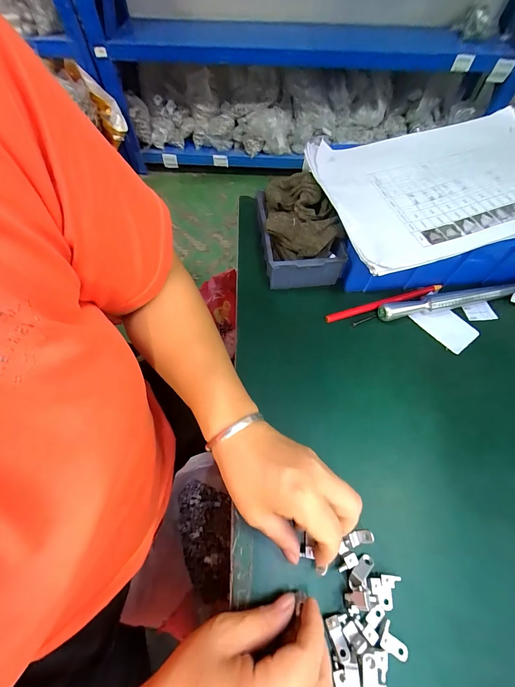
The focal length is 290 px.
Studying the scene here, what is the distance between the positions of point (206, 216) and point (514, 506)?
5.886 ft

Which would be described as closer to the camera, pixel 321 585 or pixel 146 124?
pixel 321 585

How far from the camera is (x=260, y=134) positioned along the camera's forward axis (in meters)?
1.85

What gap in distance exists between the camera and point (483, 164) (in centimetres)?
34.5

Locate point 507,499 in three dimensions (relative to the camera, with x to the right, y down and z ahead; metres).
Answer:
(0.232, 0.145, 0.266)

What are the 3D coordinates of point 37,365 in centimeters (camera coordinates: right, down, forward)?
(-10.7, 1.0, 13.9)

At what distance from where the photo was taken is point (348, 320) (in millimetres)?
358

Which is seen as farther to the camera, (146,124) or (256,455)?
(146,124)

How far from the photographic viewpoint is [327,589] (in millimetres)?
233

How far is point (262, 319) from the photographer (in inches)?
14.55

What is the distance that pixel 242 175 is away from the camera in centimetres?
201.0

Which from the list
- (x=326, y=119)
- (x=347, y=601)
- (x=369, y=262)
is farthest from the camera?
(x=326, y=119)

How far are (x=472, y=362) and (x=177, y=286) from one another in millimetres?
344

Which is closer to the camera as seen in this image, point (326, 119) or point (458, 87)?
point (458, 87)

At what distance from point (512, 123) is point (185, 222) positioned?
154.8 centimetres

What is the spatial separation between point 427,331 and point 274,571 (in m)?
0.31

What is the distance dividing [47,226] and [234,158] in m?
2.23

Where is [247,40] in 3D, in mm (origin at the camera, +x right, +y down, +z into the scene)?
(-51, -1571, 1484)

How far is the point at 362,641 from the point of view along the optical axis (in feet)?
0.69

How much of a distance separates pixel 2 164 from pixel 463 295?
1.434ft

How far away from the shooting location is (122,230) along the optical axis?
0.19 metres

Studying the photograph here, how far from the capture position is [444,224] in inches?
12.21

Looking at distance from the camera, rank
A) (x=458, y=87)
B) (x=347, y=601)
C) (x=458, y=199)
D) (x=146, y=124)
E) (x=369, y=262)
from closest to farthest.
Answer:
(x=347, y=601), (x=369, y=262), (x=458, y=199), (x=458, y=87), (x=146, y=124)
